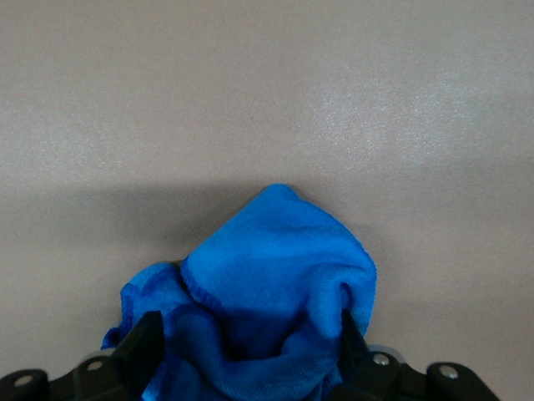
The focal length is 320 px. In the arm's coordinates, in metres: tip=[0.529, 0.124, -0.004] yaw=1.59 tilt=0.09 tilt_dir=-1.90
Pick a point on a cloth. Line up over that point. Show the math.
Cloth: pixel (251, 305)
Going straight down, the gripper lands at: (247, 319)
Offset right in the picture ~ 0.005 m
Offset up in the picture ~ 0.018 m
Picture right, in the arm's axes = (cos(yaw), sin(yaw)) = (cos(1.59), sin(1.59)) = (-0.019, 1.000)
Picture up, in the arm's axes = (-sin(yaw), cos(yaw)) = (-1.000, -0.019)
Move = offset right * picture right + offset up * picture up = 0.005 * (-0.019, 1.000) + 0.018 * (-1.000, -0.019) = (-0.018, 0.005) m
Goal = tip + move = (0.529, 0.124) + (-0.018, 0.005) = (0.511, 0.129) m
Length of the move = sqrt((-0.018)**2 + 0.005**2) = 0.019 m
Lined up already (within 0.02 m)? 0.019 < 0.02, so yes
